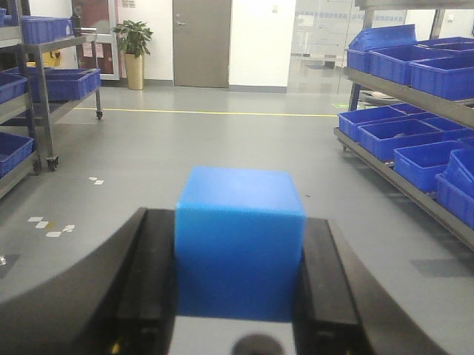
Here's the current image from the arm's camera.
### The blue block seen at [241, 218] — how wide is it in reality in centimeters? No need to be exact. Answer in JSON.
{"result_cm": 3}

